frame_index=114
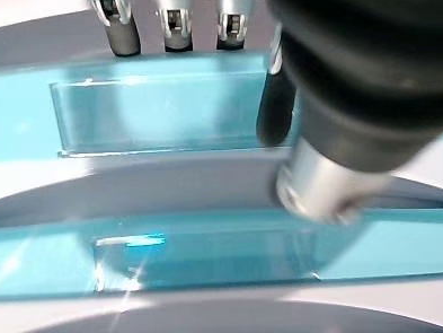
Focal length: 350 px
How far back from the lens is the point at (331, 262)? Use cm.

Relative to the camera, the point at (331, 262) sits at a depth of 15.3 cm.

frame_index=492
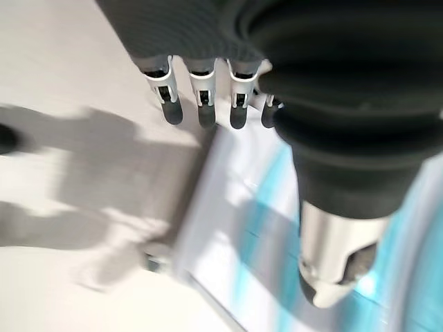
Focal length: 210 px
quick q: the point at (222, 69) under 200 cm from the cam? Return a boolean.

true

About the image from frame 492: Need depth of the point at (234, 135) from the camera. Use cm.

From the lens, the point at (234, 135) is about 68.7 cm away.

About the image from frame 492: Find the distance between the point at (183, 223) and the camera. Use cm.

The point at (183, 223) sits 86.9 cm from the camera.

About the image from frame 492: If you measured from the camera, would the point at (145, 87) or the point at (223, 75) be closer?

Looking at the point at (145, 87) and the point at (223, 75), what sits nearer the lens is the point at (145, 87).

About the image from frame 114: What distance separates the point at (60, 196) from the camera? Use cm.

The estimated depth of the point at (60, 196) from the camera is 14.9 cm.

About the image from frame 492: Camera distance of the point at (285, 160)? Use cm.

The camera's distance to the point at (285, 160) comes out to 50.6 cm.

